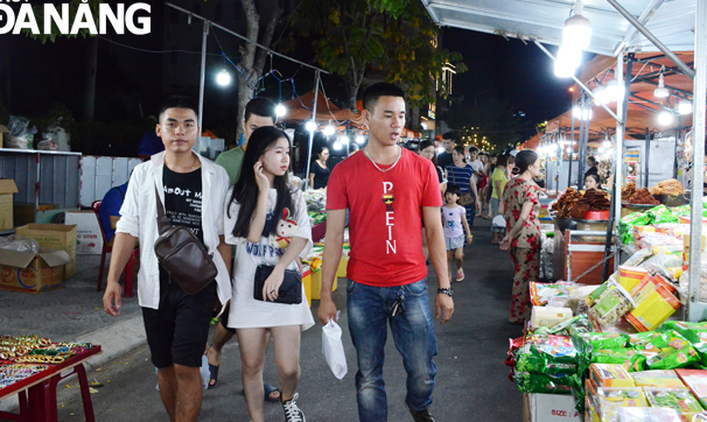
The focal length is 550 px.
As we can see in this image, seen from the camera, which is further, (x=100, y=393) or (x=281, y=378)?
(x=100, y=393)

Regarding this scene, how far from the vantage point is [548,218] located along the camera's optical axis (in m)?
9.46

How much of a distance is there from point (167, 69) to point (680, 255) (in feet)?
145

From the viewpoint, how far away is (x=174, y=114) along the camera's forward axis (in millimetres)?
3163

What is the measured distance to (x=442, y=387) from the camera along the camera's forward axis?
14.5 ft

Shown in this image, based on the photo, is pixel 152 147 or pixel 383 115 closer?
pixel 383 115

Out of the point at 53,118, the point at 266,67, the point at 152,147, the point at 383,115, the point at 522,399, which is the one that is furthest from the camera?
the point at 266,67

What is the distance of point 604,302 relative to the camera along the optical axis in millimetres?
3413

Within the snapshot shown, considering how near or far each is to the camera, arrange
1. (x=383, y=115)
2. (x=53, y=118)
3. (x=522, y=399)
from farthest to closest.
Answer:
1. (x=53, y=118)
2. (x=522, y=399)
3. (x=383, y=115)

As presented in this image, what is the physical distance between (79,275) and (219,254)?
214 inches

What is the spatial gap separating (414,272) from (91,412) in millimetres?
2213

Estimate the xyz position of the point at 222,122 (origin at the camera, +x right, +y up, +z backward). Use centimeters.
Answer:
(-878, 590, -3660)

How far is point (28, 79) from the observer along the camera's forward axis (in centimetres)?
2742

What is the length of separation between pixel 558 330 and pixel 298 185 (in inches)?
76.2

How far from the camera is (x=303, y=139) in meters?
28.6

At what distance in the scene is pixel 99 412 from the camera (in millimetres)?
3923

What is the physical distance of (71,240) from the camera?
24.8 ft

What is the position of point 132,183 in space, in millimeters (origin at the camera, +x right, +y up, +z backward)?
(-1290, 160, -3198)

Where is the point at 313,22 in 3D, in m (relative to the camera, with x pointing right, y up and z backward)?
(-1.23, 5.76, -16.66)

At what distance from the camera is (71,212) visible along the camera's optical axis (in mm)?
9048

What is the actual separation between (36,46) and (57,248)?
985 inches

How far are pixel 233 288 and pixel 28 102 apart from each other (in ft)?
97.7
